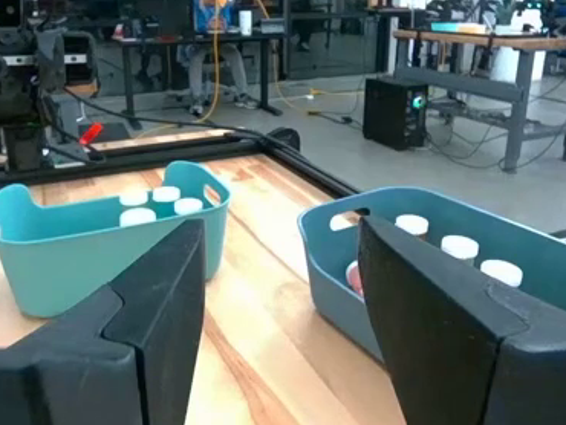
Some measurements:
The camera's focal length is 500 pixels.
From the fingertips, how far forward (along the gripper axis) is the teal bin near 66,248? About 0.229 m.
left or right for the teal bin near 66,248 Should be left.
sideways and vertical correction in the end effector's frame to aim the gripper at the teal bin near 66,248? It's 0.145 m to the left and 0.139 m down in the gripper's frame.
